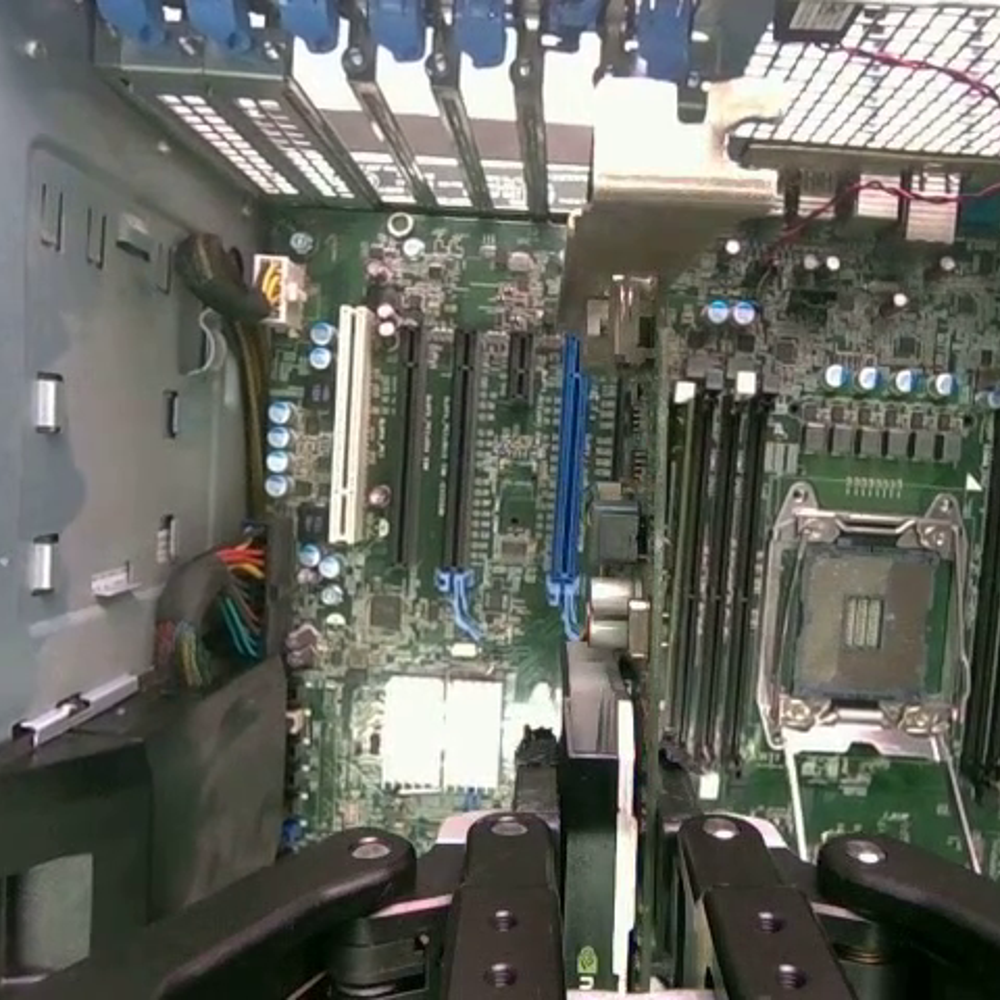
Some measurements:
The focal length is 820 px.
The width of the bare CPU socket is 5.6 centimetres.
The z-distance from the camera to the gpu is 13.6 centimetres.
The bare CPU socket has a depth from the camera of 31.2 centimetres.
